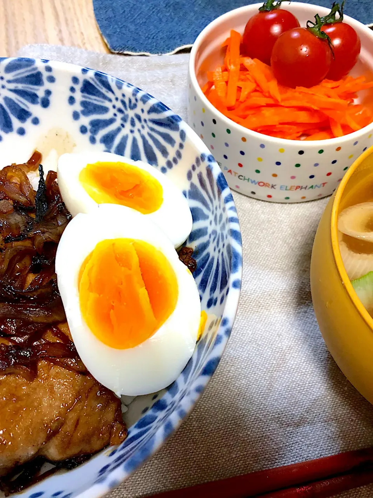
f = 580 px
The egg yolk near (126,291) has a width of 2.9 cm.
The depth at the cherry tomato near (300,58) is 22.5 cm.
To fit around the boiled egg half near (127,300), the fingers should spread 3.8 cm.
The estimated width of the cherry tomato near (300,58) is 2.4 cm.
Relative to the camera, the boiled egg half near (127,300) sits at a depth of 16.7 cm.
